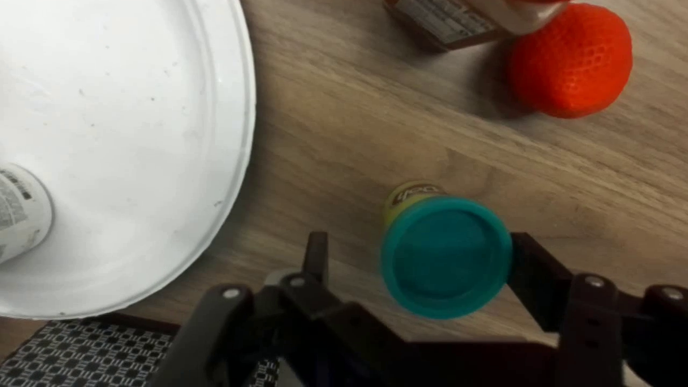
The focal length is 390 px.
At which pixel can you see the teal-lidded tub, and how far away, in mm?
[443,252], 156 mm

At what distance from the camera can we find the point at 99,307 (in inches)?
7.49

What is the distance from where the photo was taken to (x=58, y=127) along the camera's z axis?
0.184 m

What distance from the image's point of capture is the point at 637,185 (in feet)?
0.669

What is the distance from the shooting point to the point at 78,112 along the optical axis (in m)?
0.182

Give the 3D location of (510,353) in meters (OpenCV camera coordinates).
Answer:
(0.038, 0.037, 0.092)

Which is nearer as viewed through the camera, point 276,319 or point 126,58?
point 276,319

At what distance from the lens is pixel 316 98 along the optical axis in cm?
18.5

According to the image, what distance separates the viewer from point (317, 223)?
204mm

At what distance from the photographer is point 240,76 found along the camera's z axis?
0.526ft

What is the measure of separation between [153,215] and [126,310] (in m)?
0.061

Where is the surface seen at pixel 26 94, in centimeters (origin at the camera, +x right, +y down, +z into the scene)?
(-14.6, -4.6, 18.0)

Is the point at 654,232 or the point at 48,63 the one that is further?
the point at 654,232

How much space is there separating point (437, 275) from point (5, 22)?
213 millimetres

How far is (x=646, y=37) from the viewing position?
183 mm

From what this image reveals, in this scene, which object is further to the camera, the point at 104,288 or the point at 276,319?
the point at 104,288

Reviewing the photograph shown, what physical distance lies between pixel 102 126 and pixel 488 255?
0.182 meters

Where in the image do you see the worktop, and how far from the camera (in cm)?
(334, 124), 18.9 cm

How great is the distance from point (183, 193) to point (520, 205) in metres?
0.168
